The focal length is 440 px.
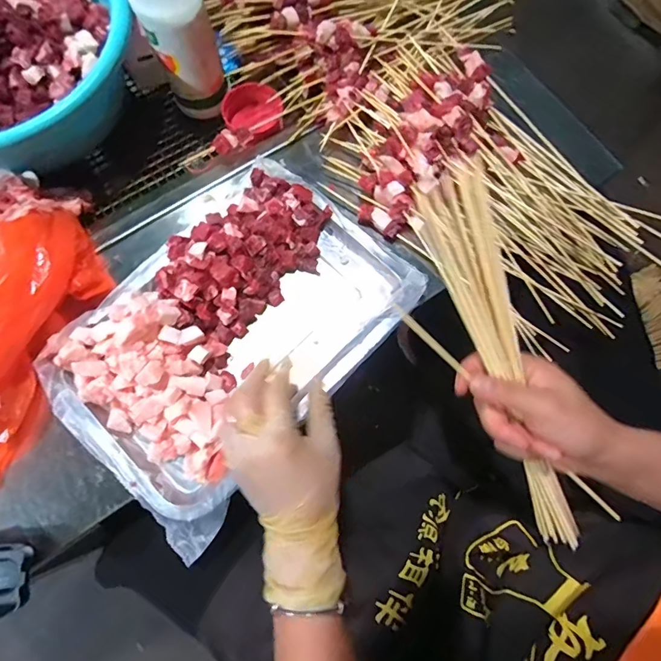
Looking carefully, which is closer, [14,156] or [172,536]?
[172,536]

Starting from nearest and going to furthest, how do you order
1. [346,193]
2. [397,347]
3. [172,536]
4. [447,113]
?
[172,536] → [447,113] → [346,193] → [397,347]

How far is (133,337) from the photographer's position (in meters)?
0.364

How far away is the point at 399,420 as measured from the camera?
919 millimetres

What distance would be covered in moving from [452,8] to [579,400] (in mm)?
457

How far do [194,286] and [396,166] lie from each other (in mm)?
220

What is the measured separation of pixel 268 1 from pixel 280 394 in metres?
0.377

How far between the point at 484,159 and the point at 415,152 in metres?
0.077

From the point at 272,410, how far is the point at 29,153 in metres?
0.361

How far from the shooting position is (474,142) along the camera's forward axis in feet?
1.415

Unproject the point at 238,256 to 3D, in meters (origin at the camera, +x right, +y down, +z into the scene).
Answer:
(-0.084, -0.067, 0.398)

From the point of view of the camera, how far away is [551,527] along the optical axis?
0.352 meters

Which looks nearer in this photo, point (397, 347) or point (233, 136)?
point (233, 136)

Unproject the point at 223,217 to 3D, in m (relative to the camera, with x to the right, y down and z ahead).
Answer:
(-0.105, -0.111, 0.429)

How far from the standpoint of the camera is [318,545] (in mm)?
304

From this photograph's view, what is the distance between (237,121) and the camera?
1.624 ft

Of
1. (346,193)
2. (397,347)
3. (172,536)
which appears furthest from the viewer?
(397,347)

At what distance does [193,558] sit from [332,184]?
1.240 ft

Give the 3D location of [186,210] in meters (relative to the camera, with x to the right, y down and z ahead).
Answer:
(-0.152, -0.126, 0.460)

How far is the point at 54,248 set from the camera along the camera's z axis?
1.288 ft

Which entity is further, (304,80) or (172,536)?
(304,80)

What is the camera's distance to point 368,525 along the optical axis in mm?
492

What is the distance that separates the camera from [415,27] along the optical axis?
488 mm
